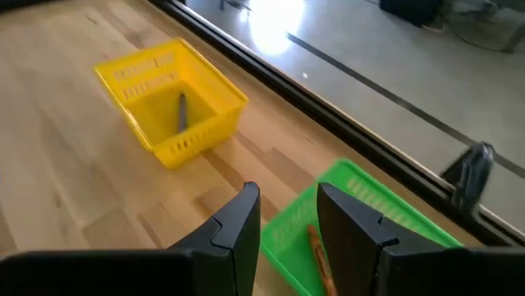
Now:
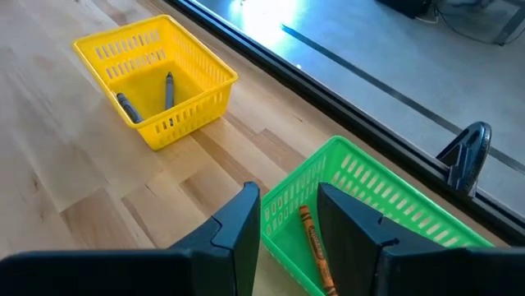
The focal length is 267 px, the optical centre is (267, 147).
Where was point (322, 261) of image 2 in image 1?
[328, 281]
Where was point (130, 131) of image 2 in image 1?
[146, 151]
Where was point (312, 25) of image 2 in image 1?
[319, 35]
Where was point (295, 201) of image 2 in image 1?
[303, 221]
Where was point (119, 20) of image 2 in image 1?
[134, 41]
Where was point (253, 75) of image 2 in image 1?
[262, 94]
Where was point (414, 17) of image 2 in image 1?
[420, 25]
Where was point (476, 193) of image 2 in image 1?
[479, 213]
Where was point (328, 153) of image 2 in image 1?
[335, 175]
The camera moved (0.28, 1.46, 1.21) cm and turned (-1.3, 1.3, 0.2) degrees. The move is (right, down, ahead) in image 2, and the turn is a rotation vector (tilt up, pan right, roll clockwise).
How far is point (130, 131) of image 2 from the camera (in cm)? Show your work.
Same point in image 1: (146, 151)
Lens distortion: small
With the camera's turn undone = (146, 151) rotated by (1.3, -1.3, -0.2) degrees = (139, 145)
Shift in y = 145 - 131 = 14 px
Pixels from centre = 145 - 147 = -2 px
Depth = (focal length × move down - pixels from centre × move ahead) / shift = (267 × 1.46 - (-2) × 1.21) / 14 = (389.82 - (-2.42)) / 14 = 392.24 / 14 = 28.0 cm
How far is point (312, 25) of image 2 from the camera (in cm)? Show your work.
Same point in image 1: (319, 35)
Lens distortion: small
With the camera's turn undone = (319, 35) rotated by (1.3, -1.3, -0.2) degrees = (313, 28)
Shift in y = 28 - 25 = 3 px, too small to triangulate
Depth ≈ 214.5 cm
